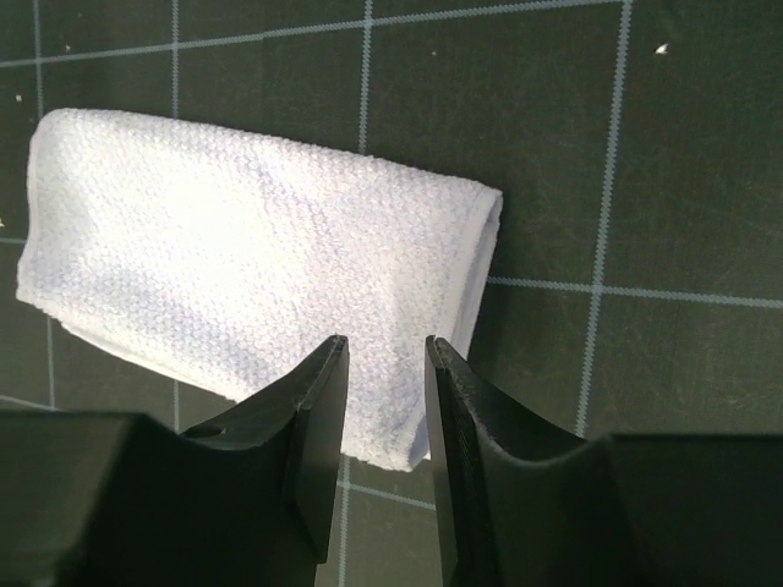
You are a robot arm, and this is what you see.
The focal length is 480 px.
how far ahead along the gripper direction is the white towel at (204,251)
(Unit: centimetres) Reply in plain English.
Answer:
The axial distance from the jaws to the white towel is 8.0 centimeters.
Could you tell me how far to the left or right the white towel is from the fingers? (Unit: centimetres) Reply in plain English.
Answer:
Laterally, the white towel lies away from the gripper tips by 8.8 centimeters left.
